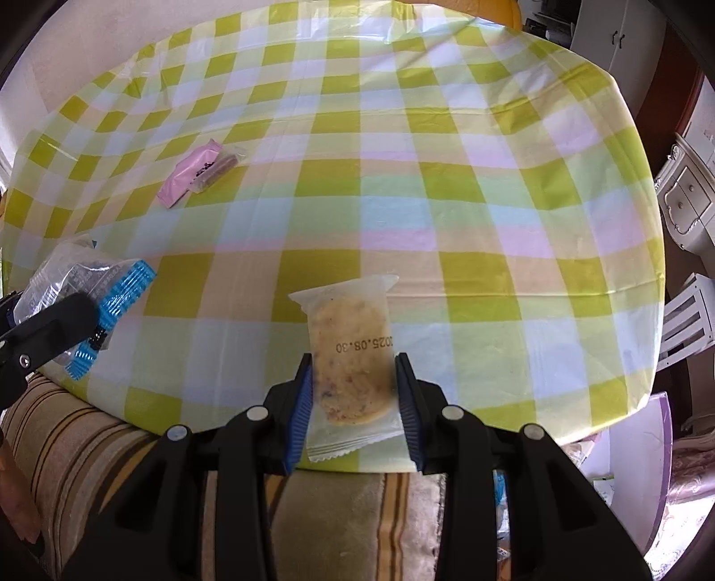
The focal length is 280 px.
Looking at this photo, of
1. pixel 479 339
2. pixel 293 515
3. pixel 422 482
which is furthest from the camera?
pixel 479 339

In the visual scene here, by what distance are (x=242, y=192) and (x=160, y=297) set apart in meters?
0.117

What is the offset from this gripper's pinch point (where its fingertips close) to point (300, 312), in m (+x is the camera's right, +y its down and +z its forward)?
(-0.036, -0.025, 0.040)

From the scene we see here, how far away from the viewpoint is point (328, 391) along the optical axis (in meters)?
0.109

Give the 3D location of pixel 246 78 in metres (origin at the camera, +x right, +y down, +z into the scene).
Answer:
(-0.183, -0.361, 0.327)

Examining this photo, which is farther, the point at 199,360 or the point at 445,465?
the point at 199,360

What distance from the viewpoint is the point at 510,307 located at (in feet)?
0.560

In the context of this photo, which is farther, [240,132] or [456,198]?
[240,132]

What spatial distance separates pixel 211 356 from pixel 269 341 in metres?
0.041

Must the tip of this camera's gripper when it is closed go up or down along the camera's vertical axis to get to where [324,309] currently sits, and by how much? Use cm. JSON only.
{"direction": "up", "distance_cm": 3.0}

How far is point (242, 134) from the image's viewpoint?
0.277 m

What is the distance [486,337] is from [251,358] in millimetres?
147

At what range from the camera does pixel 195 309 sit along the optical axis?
170 mm

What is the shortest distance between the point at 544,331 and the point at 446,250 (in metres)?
0.095

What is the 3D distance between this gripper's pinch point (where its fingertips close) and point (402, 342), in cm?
4.2

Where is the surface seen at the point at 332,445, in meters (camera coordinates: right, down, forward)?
(-0.011, 0.066, 0.108)

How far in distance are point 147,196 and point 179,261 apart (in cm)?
13.3

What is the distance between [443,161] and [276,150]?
17.2 centimetres

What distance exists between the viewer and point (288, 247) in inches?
7.61

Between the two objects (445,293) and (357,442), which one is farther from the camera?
(445,293)

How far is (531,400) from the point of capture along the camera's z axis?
0.141 metres

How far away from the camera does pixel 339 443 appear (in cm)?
10.8

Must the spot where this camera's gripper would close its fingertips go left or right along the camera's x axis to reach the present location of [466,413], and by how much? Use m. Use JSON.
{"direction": "right", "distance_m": 0.033}

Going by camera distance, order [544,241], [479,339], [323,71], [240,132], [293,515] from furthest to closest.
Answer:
[323,71] → [240,132] → [544,241] → [479,339] → [293,515]

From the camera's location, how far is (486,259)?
0.619 ft

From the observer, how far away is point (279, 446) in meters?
0.066

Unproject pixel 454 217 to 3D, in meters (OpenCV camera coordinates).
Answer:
(0.080, -0.063, 0.207)
